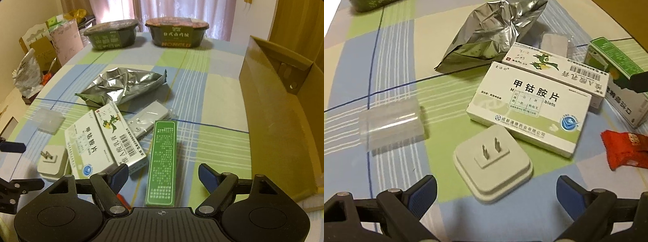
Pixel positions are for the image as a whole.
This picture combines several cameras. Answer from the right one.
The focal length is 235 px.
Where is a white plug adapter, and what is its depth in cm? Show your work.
Position in the image: (492, 165)
Edge pixels: (474, 135), (511, 192)
Span in the image = √((511 − 474)² + (192 − 135)²) = 68 px
Real span ≈ 6.4 cm
Distance from the camera = focal length × real span / span in the image = 235 × 6.4 / 68 = 22.1 cm
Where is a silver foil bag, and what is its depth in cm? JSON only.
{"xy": [495, 30], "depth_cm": 29.4}
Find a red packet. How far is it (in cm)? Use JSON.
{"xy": [629, 150], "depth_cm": 22.7}
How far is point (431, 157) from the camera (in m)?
0.243
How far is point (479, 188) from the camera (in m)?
0.197
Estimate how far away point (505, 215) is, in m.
0.210
